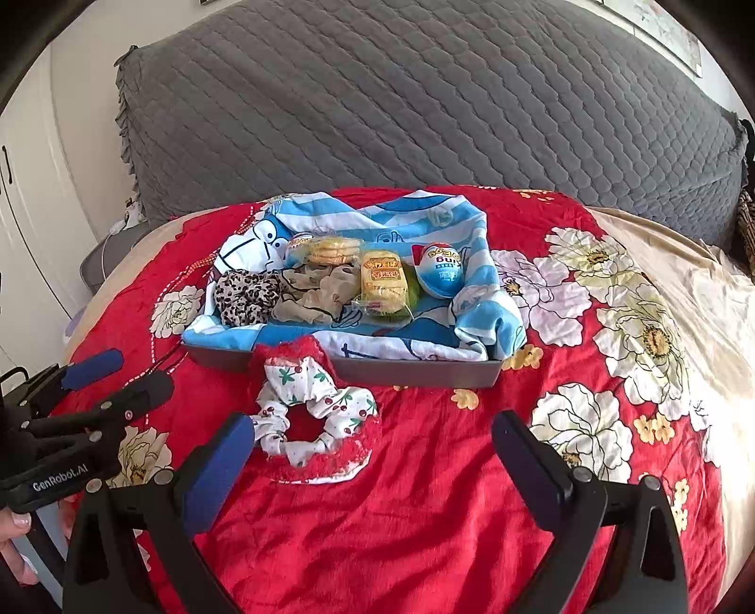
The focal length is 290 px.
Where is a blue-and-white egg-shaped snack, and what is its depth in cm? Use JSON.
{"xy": [439, 267], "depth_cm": 25.8}
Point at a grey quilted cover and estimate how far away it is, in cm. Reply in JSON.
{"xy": [273, 97], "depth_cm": 43.4}
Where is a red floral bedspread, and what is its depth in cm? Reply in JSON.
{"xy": [433, 529], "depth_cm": 15.1}
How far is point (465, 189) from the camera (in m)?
0.45
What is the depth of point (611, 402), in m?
0.18
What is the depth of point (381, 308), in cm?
24.2
